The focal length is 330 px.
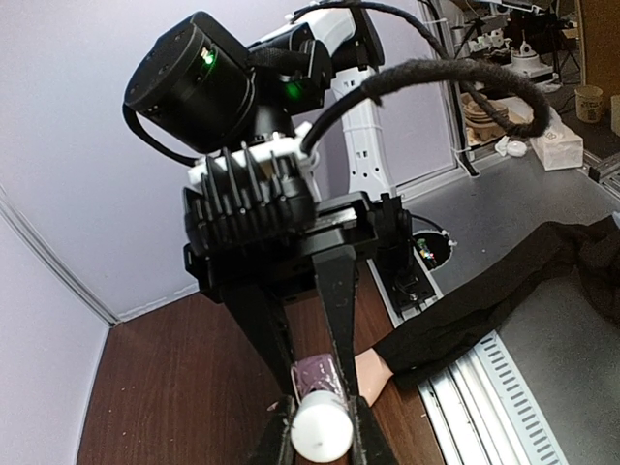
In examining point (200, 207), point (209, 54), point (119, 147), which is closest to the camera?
point (200, 207)

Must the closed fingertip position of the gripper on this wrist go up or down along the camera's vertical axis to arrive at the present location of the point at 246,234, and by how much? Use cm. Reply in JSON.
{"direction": "up", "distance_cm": 5.5}

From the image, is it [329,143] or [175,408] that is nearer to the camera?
[175,408]

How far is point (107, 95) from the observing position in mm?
489

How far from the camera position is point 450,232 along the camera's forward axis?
1.835 feet

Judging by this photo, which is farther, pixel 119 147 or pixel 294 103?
pixel 119 147

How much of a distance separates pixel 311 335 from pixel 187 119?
426 millimetres

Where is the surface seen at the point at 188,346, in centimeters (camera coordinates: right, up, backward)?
(-26.2, -20.8, -60.0)

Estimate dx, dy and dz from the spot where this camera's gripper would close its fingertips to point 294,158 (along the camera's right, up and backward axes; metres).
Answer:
(-0.008, 0.078, -0.002)

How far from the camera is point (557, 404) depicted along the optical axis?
0.934ft

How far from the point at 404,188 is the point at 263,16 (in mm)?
456

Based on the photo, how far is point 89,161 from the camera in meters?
0.554

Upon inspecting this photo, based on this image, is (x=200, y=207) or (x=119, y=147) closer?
(x=200, y=207)

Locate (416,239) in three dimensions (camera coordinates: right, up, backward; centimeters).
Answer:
(17.8, 0.5, -58.0)

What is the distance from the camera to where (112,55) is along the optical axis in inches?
17.63

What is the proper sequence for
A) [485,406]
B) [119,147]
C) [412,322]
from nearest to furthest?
1. [485,406]
2. [412,322]
3. [119,147]

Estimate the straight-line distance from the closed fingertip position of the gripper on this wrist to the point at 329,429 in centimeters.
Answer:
2.1

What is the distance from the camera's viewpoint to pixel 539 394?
0.305 m

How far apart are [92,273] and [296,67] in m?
0.798

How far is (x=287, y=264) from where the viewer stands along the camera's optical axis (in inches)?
6.01

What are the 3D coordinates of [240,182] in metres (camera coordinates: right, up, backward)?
(-0.020, 0.016, -0.082)

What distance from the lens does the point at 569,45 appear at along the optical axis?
2.668 metres

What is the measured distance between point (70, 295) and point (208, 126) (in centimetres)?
83.2

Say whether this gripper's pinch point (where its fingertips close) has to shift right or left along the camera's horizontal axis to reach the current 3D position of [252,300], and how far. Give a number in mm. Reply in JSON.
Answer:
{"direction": "left", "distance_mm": 32}

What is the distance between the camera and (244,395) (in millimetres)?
471

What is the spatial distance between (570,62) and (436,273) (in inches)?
157.49

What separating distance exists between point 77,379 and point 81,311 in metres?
0.192
